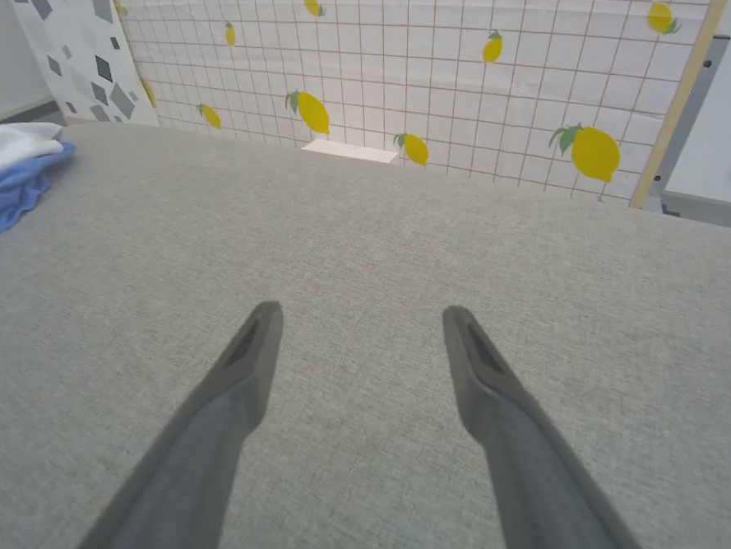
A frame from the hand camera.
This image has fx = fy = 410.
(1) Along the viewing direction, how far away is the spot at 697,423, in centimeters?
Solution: 15.8 centimeters
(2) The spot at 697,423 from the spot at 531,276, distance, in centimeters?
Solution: 9.7 centimeters
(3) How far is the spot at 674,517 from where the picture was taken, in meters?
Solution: 0.133 meters
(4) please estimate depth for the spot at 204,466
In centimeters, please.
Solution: 6.5 centimeters
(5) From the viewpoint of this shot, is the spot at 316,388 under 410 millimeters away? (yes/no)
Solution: yes
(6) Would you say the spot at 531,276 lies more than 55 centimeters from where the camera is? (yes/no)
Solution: no
